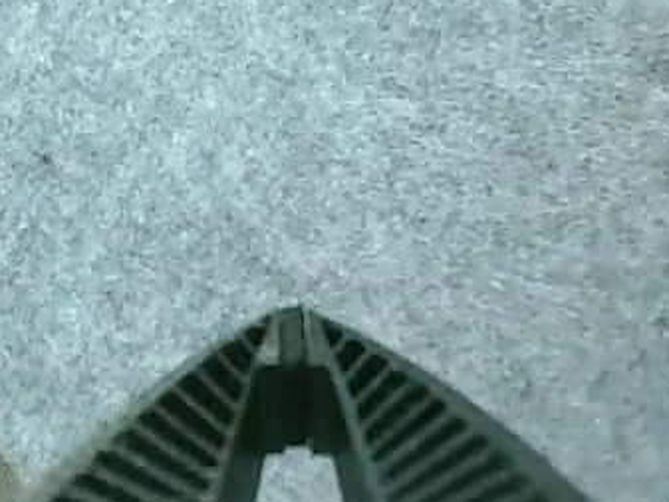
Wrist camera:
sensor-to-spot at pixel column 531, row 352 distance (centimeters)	21.3
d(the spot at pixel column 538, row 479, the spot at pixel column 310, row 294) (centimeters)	15.3
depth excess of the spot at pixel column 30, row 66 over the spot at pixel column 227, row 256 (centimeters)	5.1
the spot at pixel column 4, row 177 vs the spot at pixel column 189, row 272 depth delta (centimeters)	4.1
